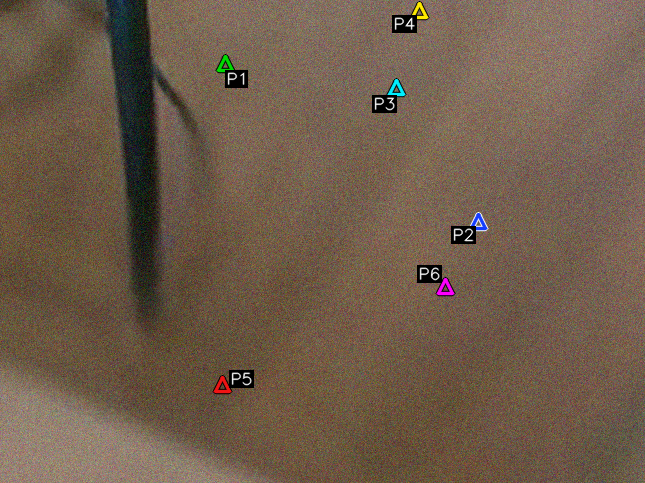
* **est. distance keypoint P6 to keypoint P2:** 0.036 m
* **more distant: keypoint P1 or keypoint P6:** keypoint P6
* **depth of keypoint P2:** 0.500 m
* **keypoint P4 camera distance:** 0.454 m
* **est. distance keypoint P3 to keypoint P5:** 0.167 m
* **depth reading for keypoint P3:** 0.461 m
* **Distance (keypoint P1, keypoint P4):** 0.093 m
